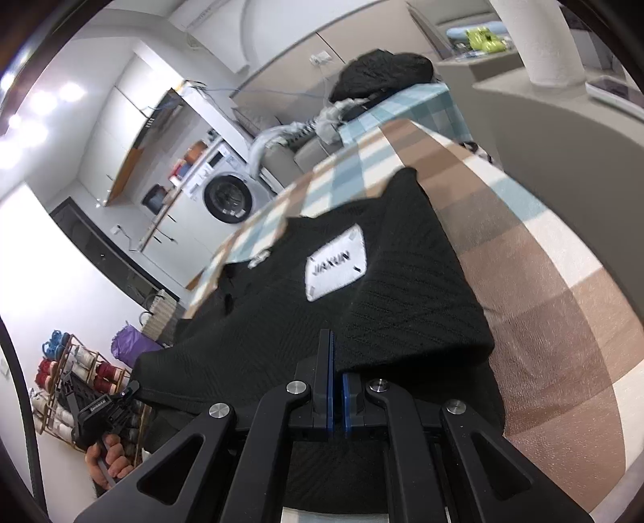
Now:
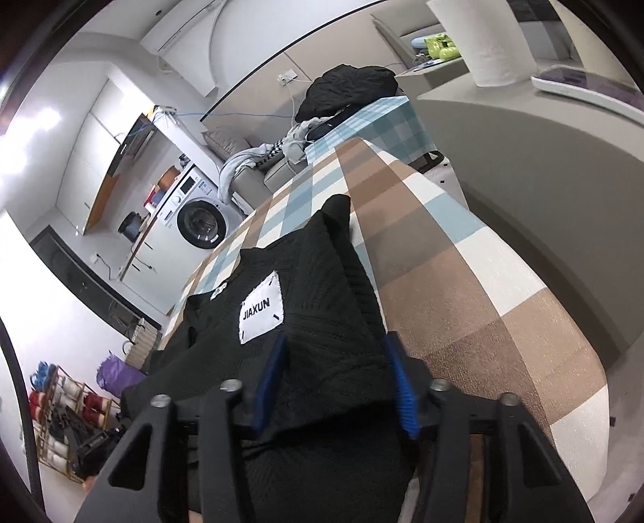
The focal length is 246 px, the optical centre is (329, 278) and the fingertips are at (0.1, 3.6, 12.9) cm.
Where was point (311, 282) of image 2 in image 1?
[409, 223]
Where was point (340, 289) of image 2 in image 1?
[438, 234]
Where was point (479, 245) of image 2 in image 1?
[545, 225]
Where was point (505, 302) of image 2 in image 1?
[572, 275]
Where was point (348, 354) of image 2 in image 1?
[447, 293]
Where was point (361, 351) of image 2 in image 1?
[460, 292]
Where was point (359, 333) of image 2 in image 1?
[458, 276]
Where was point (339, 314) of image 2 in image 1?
[440, 255]
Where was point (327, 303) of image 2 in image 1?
[428, 243]
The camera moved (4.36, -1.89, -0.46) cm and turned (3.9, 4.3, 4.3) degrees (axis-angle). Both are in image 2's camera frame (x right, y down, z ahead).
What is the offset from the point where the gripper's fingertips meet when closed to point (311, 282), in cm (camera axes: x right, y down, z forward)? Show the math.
Match in image 1: (409, 223)
Lens distortion: small
Without the rotation = (409, 223) rotated by (-3.9, -4.3, -4.3) degrees = (385, 236)
Disparity in x = 385 - 311 = 74 px
Pixels from centre = 385 - 329 = 56 px
Depth = (focal length * move right - pixels from centre * move ahead) / disparity = (246 * 4.36 - 56 * (-0.46)) / 74 = (1072.56 - (-25.76)) / 74 = 1098.32 / 74 = 14.8 cm
Right of the camera = (x - centre x) * depth / focal length = (311 - 329) * 14.8 / 246 = -1.1 cm
Down from the camera = (y - centre y) * depth / focal length = (282 - 278) * 14.8 / 246 = 0.2 cm
From the fingertips = (right, down, depth) - fingertips = (-1.1, 0.2, 14.8) - (0.1, 3.6, 12.9) = (-1.2, -3.4, 1.9) cm
Between the fingers? no
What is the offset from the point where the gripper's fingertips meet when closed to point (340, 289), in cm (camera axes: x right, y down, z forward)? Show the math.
Match in image 1: (438, 234)
Lens distortion: too large to triangulate
Estimated depth ≈ 14.0 cm
Right of the camera = (x - centre x) * depth / focal length = (340 - 329) * 14.0 / 246 = 0.6 cm
Down from the camera = (y - centre y) * depth / focal length = (289 - 278) * 14.0 / 246 = 0.6 cm
From the fingertips = (right, down, depth) - fingertips = (0.6, 0.6, 14.0) - (0.1, 3.6, 12.9) = (0.5, -3.0, 1.1) cm
Between the fingers? no
